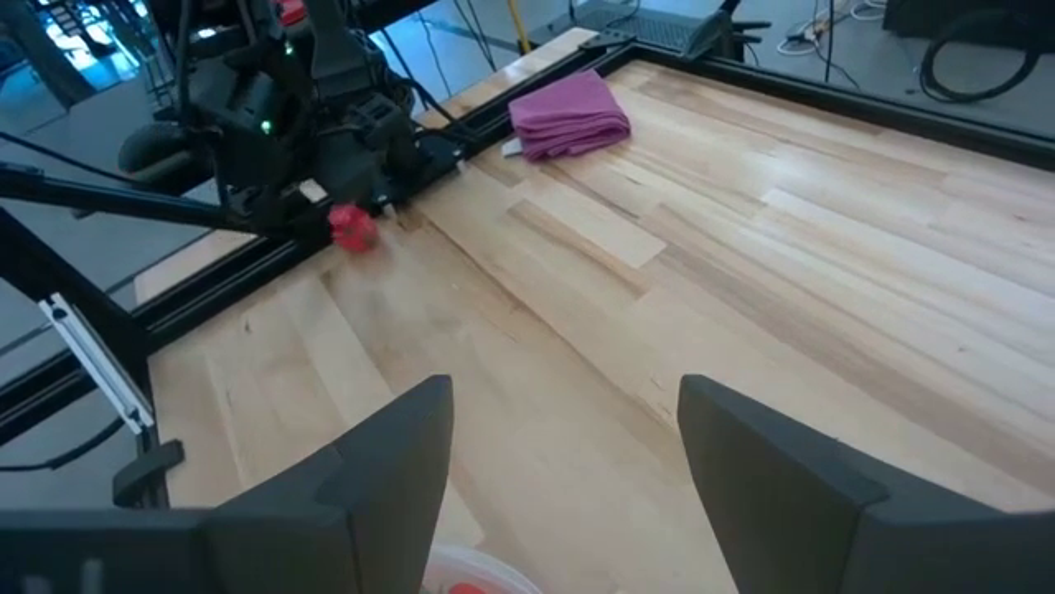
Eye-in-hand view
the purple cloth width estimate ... 121 mm.
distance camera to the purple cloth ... 631 mm.
